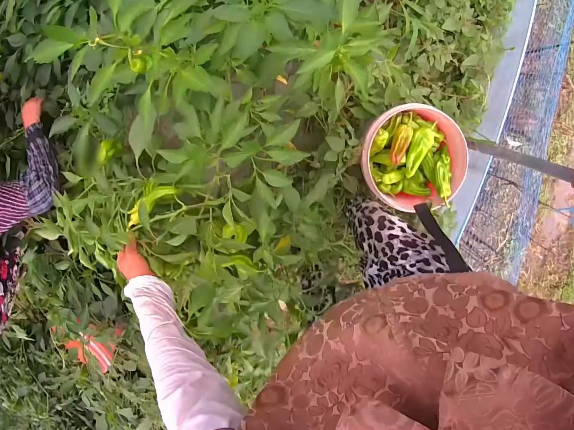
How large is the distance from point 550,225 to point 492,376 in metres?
2.448

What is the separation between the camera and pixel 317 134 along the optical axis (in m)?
1.050

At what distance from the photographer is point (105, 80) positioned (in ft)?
1.000

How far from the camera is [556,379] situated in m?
0.119

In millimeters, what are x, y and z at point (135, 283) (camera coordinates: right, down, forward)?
(-260, 116, 454)

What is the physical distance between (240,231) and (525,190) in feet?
5.542

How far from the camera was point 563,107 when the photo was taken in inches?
46.15

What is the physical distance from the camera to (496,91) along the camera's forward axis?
82.4cm

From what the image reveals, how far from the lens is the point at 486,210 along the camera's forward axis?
1401 millimetres

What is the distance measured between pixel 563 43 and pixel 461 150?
1.383 m

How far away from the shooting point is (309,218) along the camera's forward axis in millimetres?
641

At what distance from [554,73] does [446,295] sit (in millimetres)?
1820

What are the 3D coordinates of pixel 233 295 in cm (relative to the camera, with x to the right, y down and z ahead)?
(-12.9, 18.5, 67.9)

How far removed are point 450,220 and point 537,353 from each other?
2.819 feet

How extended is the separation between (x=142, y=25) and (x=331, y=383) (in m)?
0.648

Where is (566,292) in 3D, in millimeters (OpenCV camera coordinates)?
(2513, 842, 1840)

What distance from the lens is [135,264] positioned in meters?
0.476

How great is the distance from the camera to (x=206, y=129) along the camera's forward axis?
1.744ft
